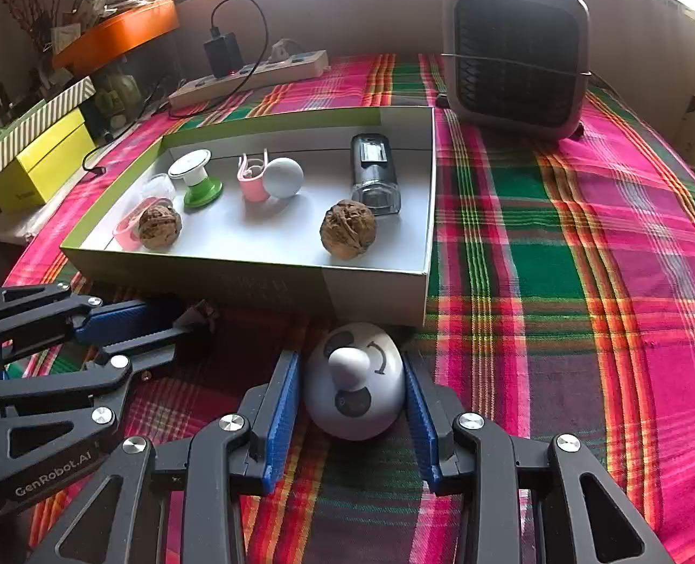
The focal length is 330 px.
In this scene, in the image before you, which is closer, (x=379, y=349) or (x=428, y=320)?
(x=379, y=349)

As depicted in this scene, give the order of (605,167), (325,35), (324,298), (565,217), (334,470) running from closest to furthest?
(334,470), (324,298), (565,217), (605,167), (325,35)

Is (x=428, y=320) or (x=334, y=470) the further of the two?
(x=428, y=320)

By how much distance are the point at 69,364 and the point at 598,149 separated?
0.430 meters

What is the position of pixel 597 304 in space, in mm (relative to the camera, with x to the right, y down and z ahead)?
(121, 11, 127)

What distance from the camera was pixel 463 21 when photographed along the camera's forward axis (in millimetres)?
174

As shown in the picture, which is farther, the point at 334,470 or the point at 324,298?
the point at 324,298

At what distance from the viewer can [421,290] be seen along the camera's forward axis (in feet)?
0.379

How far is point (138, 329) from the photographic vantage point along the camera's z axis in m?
0.138

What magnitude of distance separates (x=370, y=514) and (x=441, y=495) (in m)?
0.042

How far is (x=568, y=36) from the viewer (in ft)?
0.464

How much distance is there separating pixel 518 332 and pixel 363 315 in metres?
0.067

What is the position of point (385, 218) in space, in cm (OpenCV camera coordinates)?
(2.1, -3.5, 18.0)

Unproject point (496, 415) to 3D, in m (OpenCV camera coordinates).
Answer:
(0.056, 0.051, 0.109)

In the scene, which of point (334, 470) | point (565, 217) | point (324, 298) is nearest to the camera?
point (334, 470)

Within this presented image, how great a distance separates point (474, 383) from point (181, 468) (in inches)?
4.12

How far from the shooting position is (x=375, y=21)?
0.417 m

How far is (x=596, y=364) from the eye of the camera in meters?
0.110

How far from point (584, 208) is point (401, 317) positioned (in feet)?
0.475

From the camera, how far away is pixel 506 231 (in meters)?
0.164

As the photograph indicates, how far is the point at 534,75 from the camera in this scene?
0.176 metres

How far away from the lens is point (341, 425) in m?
0.102

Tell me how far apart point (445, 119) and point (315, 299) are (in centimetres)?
21.4
